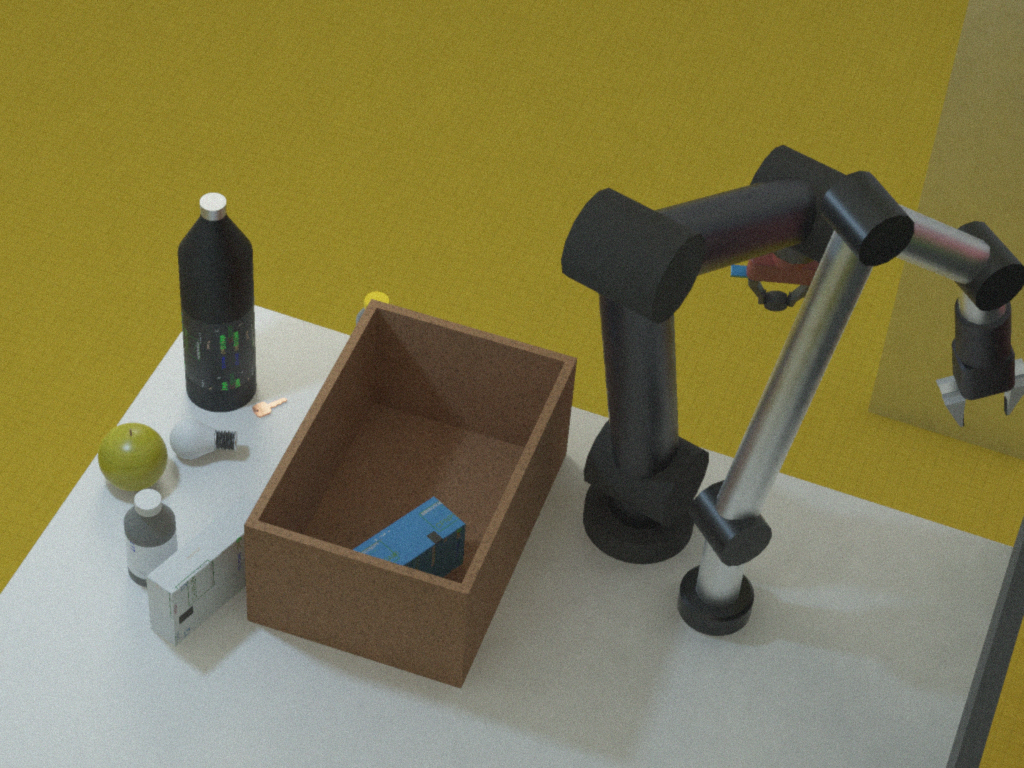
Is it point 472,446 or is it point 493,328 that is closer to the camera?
point 472,446

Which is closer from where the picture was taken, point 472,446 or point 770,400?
point 770,400

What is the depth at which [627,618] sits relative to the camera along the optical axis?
107.72 inches

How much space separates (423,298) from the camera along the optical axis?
4.334 m

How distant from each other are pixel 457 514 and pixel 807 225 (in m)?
0.559

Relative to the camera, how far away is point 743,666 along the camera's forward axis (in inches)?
106.24

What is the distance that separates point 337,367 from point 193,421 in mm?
213

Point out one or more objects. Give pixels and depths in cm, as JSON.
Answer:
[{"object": "bottle", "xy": [148, 535], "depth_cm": 266.3}, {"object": "bulb", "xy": [199, 439], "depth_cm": 283.4}]

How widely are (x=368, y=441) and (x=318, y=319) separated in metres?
1.408

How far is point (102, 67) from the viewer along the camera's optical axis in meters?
4.732

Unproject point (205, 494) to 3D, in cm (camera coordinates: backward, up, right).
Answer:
(-282.8, -13.2, -36.6)

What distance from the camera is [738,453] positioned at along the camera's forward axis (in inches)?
101.23

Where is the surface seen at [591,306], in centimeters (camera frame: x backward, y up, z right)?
(-434.6, 14.2, 14.6)

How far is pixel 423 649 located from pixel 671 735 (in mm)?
292

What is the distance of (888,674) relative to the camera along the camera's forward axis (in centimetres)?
270.3

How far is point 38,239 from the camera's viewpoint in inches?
172.51

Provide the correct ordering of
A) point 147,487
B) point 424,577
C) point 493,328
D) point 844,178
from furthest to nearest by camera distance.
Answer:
point 493,328
point 147,487
point 424,577
point 844,178

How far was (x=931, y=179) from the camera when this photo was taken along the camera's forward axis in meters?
3.795
